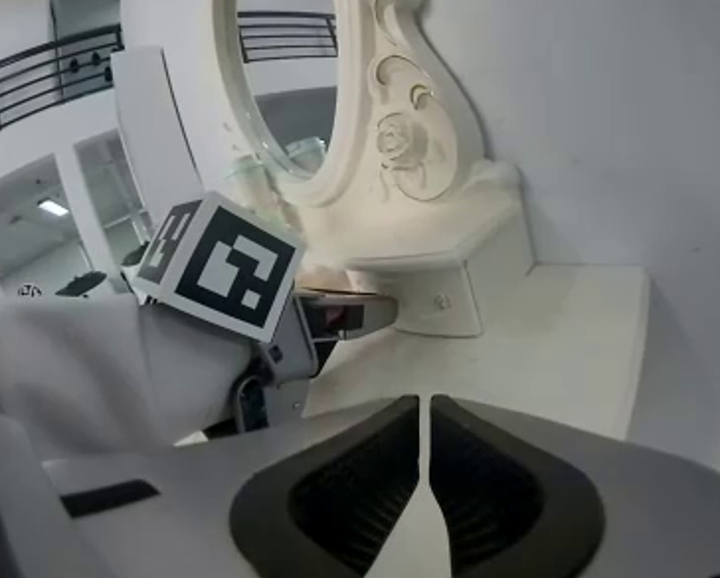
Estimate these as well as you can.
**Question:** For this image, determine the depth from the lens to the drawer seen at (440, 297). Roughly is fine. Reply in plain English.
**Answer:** Relative to the camera, the drawer seen at (440, 297) sits at a depth of 25 cm.

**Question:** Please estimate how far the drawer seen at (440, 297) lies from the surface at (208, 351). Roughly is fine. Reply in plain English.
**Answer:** Going straight from the drawer seen at (440, 297) to the surface at (208, 351) covers 17 cm.

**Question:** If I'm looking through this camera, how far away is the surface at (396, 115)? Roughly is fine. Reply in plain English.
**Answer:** In camera coordinates, the surface at (396, 115) has a depth of 31 cm.

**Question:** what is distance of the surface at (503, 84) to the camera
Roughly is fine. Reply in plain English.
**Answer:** The camera is separated from the surface at (503, 84) by 24 cm.

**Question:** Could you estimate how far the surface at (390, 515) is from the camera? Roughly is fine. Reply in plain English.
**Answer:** The range from the camera to the surface at (390, 515) is 9 cm.

